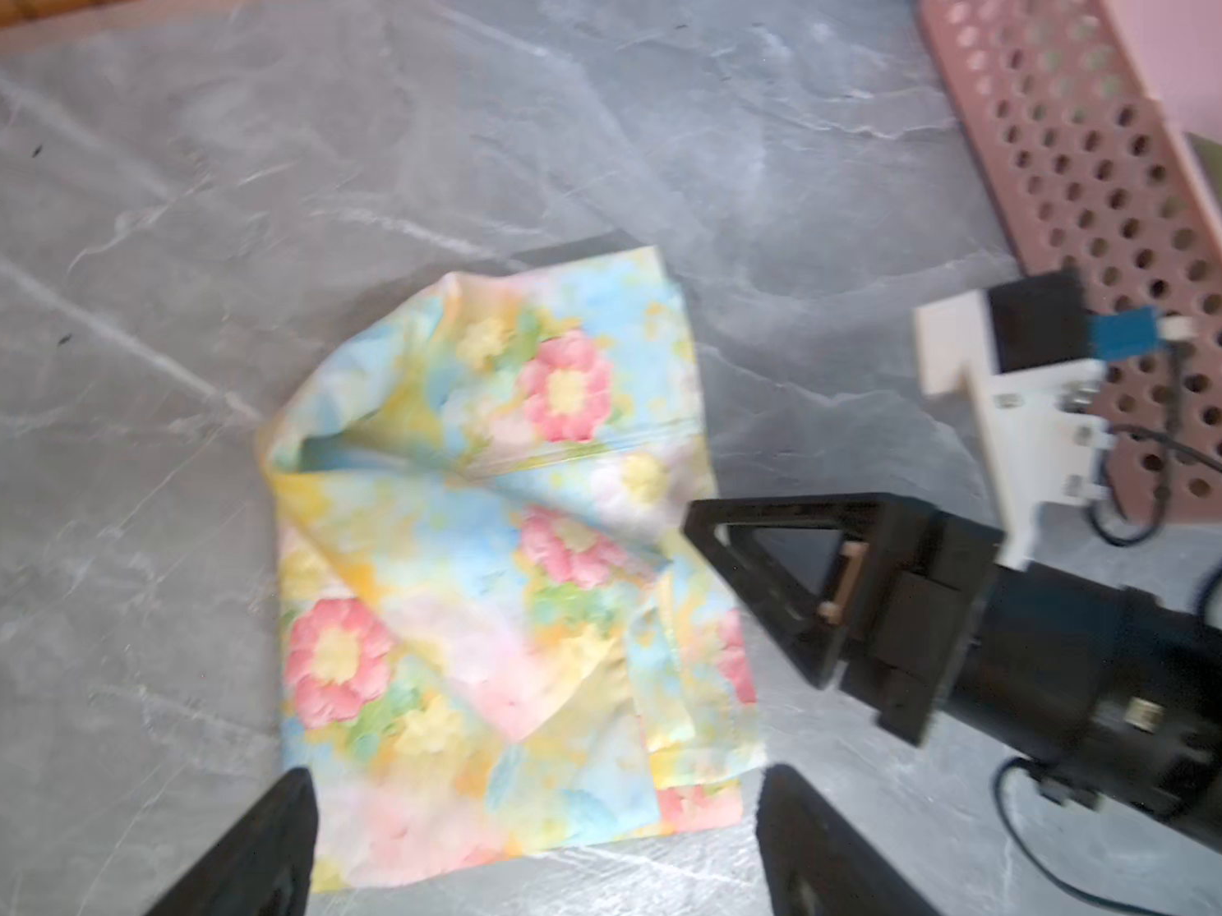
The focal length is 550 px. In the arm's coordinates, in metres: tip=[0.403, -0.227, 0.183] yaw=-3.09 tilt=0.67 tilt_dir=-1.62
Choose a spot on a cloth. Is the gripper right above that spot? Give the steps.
Cloth: pixel (520, 686)
Spot straight below the gripper: (511, 694)
Error right in the image ≈ 0.003 m
Error up in the image ≈ 0.003 m
Image right, in the arm's axes = (cos(yaw), sin(yaw)) = (cos(-3.09), sin(-3.09)) = (-0.999, -0.052)
Image up, in the arm's axes = (-sin(yaw), cos(yaw)) = (0.052, -0.999)
Move = error right × image right + error up × image up = 0.003 × (-0.999, -0.052) + 0.003 × (0.052, -0.999) = (-0.003, -0.003) m
Target = tip + move = (0.403, -0.227) + (-0.003, -0.003) = (0.400, -0.230) m
Length of the move = √((-0.003)² + (-0.003)²) = 0.004 m
Lined up (within 0.02 m)? 0.004 < 0.02, so yes
